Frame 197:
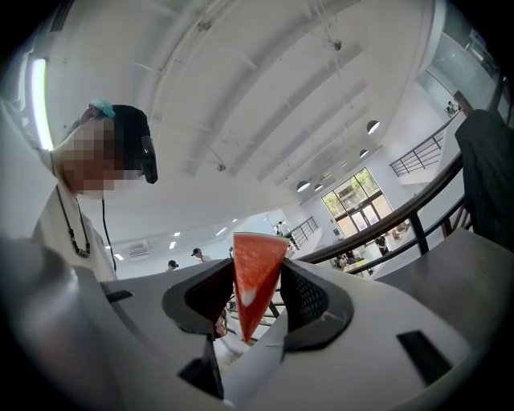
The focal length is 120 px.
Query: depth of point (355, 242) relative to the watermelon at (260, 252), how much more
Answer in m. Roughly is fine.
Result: 0.5 m
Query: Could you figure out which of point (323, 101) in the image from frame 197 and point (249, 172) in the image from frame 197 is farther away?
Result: point (249, 172) in the image from frame 197
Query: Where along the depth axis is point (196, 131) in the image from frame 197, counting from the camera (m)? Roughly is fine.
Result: 2.1 m
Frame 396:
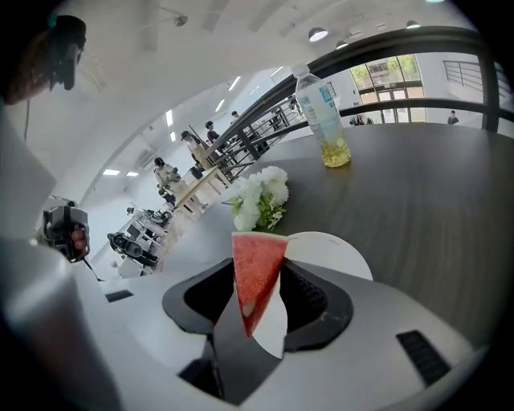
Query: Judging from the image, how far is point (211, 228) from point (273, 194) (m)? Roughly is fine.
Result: 0.2 m
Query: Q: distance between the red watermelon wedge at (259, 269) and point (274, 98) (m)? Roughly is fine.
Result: 0.7 m
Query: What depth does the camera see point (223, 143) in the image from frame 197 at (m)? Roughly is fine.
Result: 2.8 m
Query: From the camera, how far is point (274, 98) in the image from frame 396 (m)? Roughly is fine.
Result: 0.5 m
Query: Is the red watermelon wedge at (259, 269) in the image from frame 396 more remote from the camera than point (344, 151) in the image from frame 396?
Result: no
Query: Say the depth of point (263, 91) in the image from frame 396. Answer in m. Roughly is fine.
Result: 4.0 m
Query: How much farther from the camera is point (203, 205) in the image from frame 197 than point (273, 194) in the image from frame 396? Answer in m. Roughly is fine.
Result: 2.7 m
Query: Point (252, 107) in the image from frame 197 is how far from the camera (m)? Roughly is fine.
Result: 2.3 m
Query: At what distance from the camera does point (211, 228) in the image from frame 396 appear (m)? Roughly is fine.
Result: 0.4 m
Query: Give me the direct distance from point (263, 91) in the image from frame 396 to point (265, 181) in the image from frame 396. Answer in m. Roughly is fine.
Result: 5.9 m
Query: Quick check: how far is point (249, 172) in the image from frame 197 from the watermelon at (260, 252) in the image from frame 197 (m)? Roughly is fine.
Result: 4.5 m
